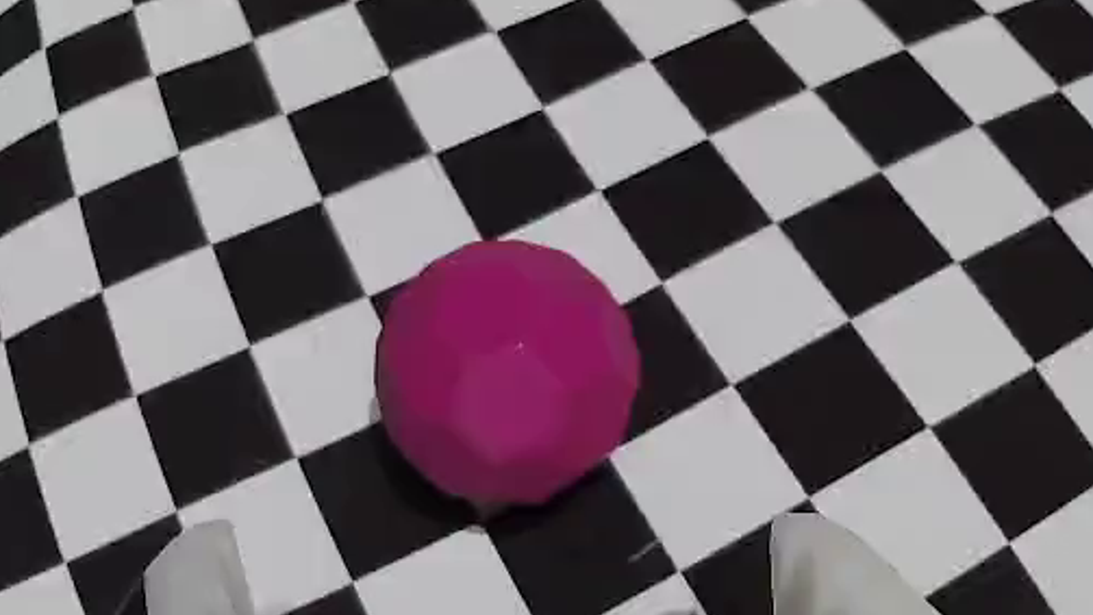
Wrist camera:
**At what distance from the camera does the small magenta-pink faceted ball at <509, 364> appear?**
about 5.4 inches

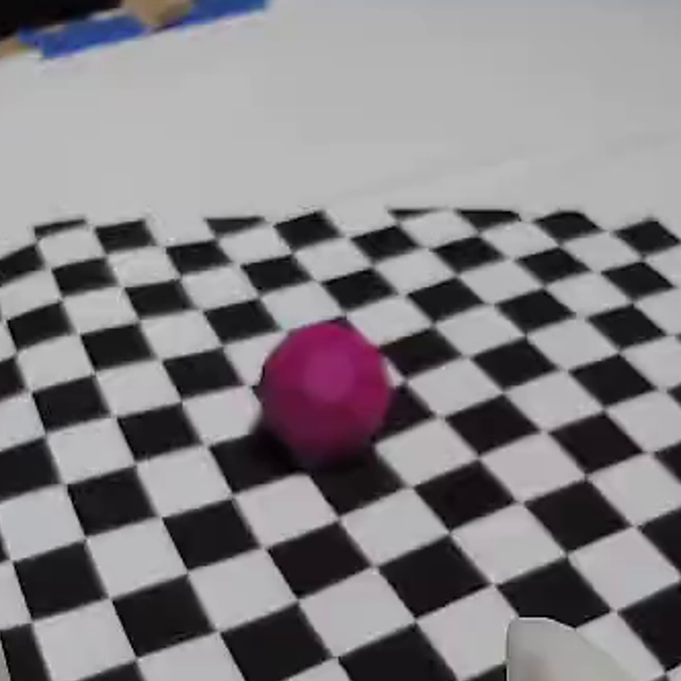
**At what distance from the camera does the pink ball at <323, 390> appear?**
about 10.8 inches

